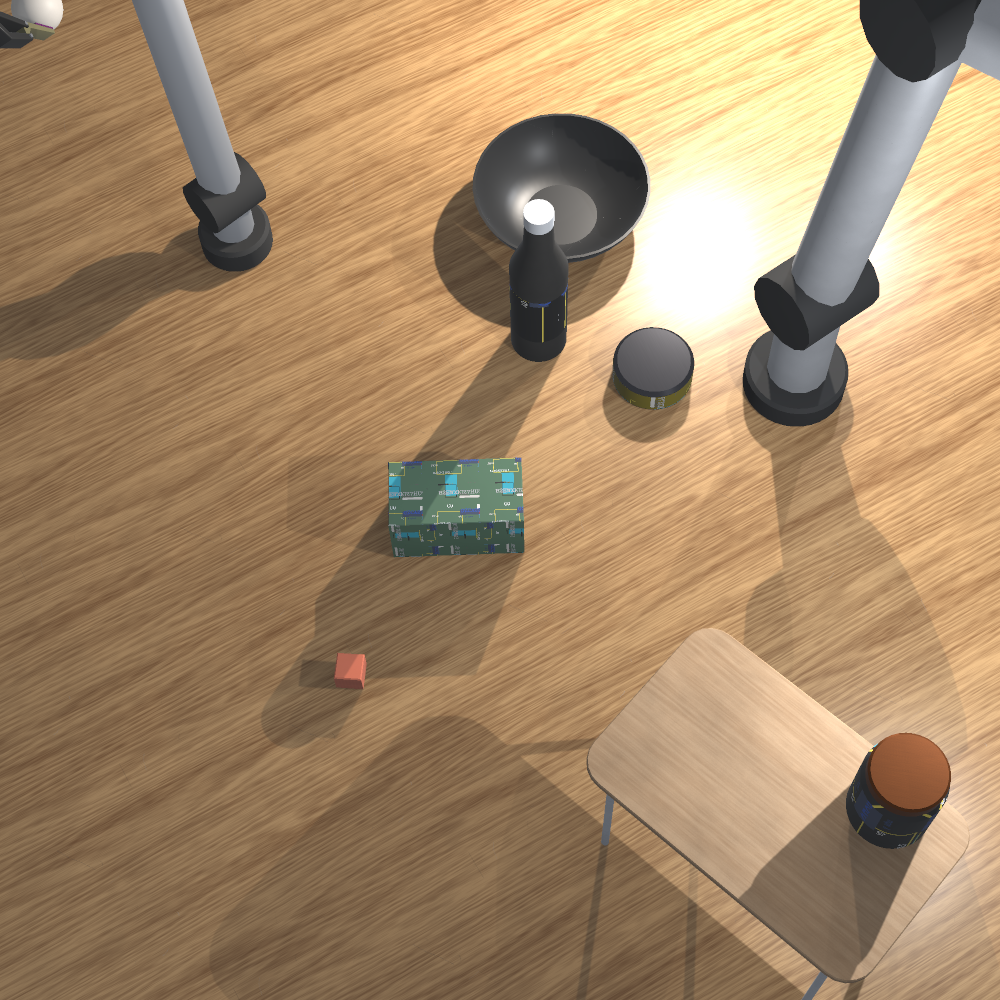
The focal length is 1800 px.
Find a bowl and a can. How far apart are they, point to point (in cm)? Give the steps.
Bowl: pixel (565, 175), depth ≈ 202.8 cm
Can: pixel (653, 368), depth ≈ 188.1 cm
Offset in the image plane ≈ 24.4 cm
Depth offset = 202.8 − 188.1 = 14.7 cm
Distance = √(offset in the image plane² + depth offset²) = √(24.4² + 14.7²) = 28.5 cm
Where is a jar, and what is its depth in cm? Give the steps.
Pixel: (898, 790)
Edge pixels: (861, 765), (936, 815)
Size in the image = √((936 − 861)² + (815 − 765)²) = 90 px
Actual size ≈ 6.8 cm
Distance from the camera = focal length × actual size / size in the image = 1800 × 6.8 / 90 = 136.0 cm
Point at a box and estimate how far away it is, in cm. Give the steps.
Pixel: (456, 507)
Edge pixels: (388, 509), (522, 505)
Size in the image = √((522 − 388)² + (509 − 505)²) = 134 px
Actual size ≈ 13.2 cm
Distance from the camera = focal length × actual size / size in the image = 1800 × 13.2 / 134 = 177.3 cm
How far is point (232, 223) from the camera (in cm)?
193.0
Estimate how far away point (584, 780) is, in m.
1.72
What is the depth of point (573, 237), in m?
1.99
